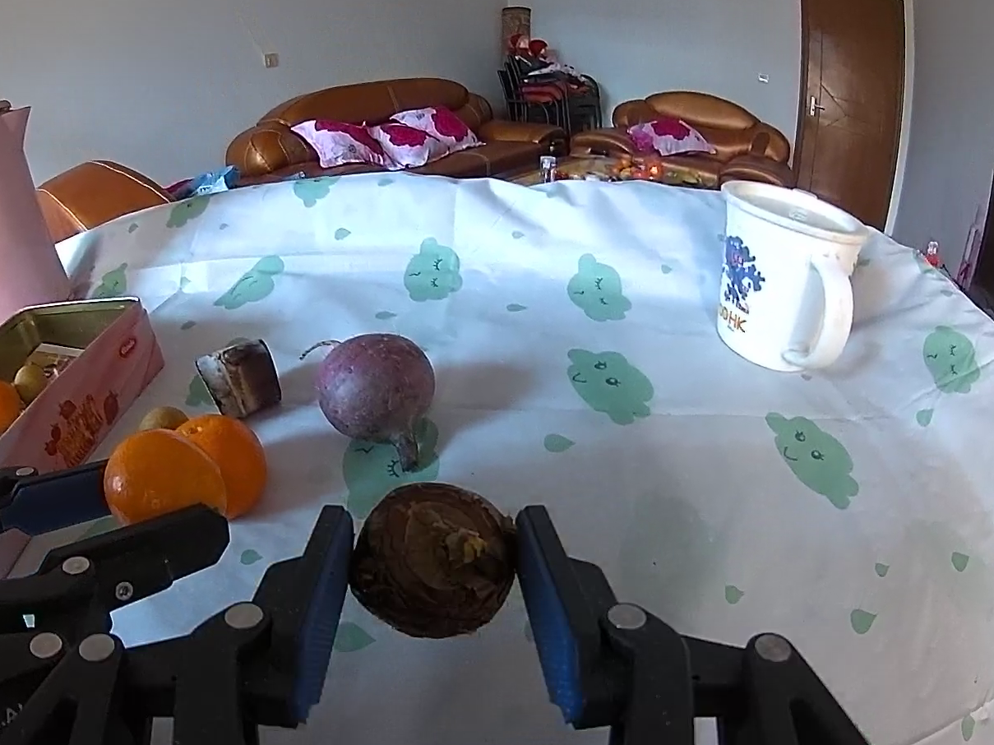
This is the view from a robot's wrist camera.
Prompt: If this image were projected onto a thin translucent screen, which side of the dark brown fruit @ x=435, y=548 would the small orange fruit @ x=229, y=441 seem to be on, right or left, to someone standing behind the screen?
Response: right

Prompt: To pass between the small orange fruit @ x=229, y=441 and the dark brown fruit @ x=435, y=548 without going around either, which side of the small orange fruit @ x=229, y=441 should the fingers skim past, right or left?
Response: right

Prompt: Of the small orange fruit @ x=229, y=441 and the dark brown fruit @ x=435, y=548, is the small orange fruit @ x=229, y=441 the one that isn't nearer the camera?
Response: yes

